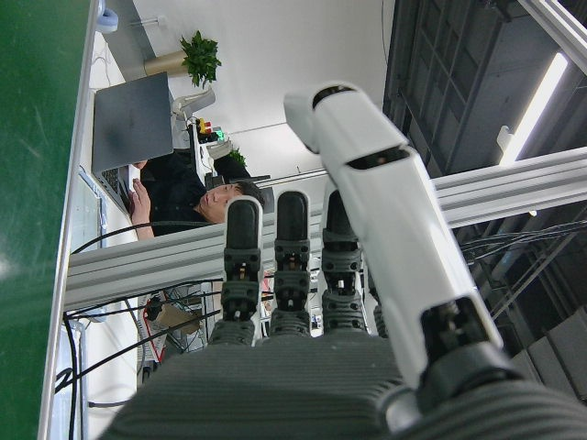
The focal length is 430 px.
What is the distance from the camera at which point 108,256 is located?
52.1cm

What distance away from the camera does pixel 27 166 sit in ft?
1.122

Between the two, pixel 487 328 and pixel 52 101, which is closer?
pixel 487 328

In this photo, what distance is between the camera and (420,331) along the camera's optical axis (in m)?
0.100

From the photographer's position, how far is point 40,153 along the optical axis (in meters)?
0.368

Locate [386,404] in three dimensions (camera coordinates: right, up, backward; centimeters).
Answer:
(2.1, -4.1, -9.6)

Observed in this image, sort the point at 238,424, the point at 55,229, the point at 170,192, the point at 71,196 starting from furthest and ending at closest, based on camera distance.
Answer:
the point at 170,192 > the point at 71,196 > the point at 55,229 > the point at 238,424

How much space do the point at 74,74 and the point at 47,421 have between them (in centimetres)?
36.6

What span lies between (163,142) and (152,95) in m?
0.190

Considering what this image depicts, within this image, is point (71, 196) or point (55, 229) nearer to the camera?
point (55, 229)

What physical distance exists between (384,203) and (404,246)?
1.3cm

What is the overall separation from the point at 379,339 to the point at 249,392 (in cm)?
4.8

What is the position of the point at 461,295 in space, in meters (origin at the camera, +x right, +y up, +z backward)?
(0.039, -0.017, -0.101)

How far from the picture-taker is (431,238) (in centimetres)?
10.6

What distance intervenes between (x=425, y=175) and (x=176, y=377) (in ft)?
0.275

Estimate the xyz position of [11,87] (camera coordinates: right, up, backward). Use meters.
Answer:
(-0.230, 0.111, -0.344)

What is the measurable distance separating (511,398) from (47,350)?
0.330m

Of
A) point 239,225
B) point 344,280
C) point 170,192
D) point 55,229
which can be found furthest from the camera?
point 170,192

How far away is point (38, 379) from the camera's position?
29.9cm

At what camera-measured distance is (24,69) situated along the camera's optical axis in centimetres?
37.1

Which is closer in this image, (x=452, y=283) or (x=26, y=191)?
(x=452, y=283)

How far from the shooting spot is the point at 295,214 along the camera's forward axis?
225 mm

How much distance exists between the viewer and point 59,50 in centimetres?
45.0
